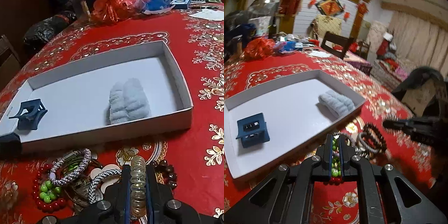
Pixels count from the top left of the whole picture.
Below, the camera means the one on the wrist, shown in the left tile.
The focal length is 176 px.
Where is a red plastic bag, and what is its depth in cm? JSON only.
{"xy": [114, 3], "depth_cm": 58.7}
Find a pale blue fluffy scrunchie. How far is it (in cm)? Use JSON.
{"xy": [127, 101], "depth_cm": 20.8}
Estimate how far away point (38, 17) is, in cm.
103.1
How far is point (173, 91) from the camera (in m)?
0.259
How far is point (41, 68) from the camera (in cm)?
49.1
